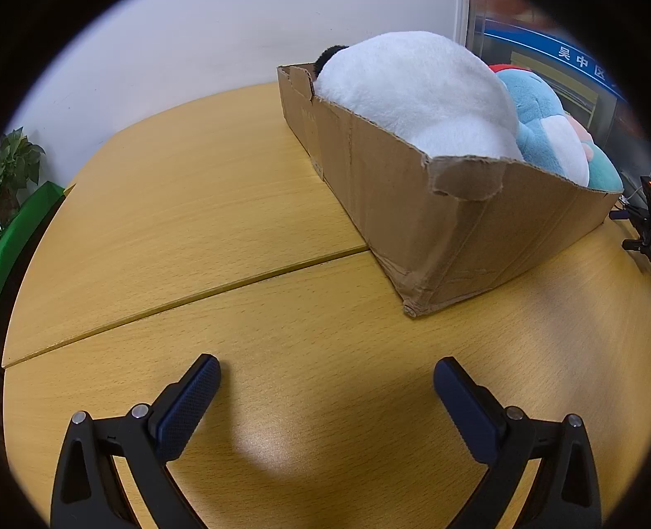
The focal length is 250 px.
Figure out whether the spot at pixel (371, 295) or the spot at pixel (227, 154) is nearer the camera.
=> the spot at pixel (371, 295)
Tell me whether the spot at pixel (464, 364) is closer to the camera than the spot at pixel (208, 223). Write 1 for yes and 0 for no.
=> 1
How much farther from the viewer is the spot at pixel (213, 91) than the spot at pixel (285, 166)? Write numbers in words.
=> three hundred forty-three millimetres
Depth of the spot at pixel (223, 283) from the viewer? Write numbers in words.
=> one hundred thirty-six millimetres
